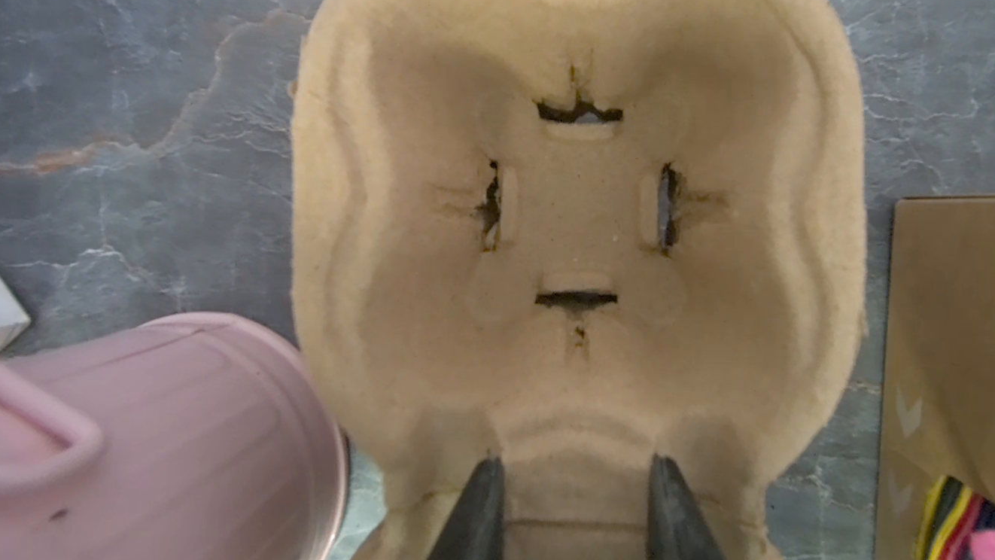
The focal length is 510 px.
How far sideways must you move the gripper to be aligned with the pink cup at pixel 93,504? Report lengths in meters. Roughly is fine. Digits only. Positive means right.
-0.08
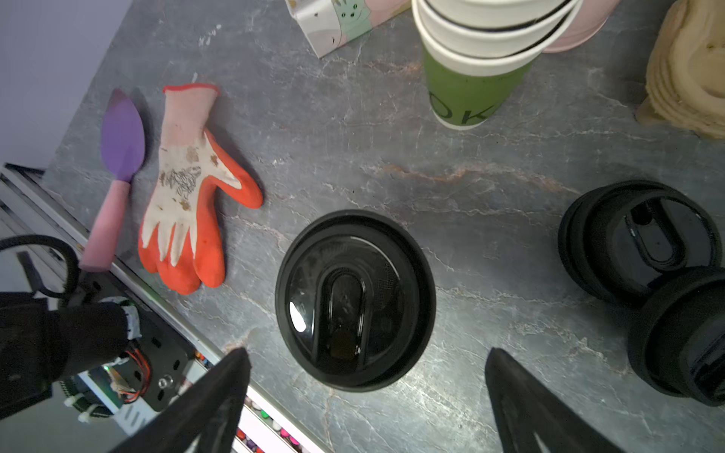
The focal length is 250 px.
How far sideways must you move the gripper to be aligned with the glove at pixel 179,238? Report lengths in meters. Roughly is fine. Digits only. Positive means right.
-0.20
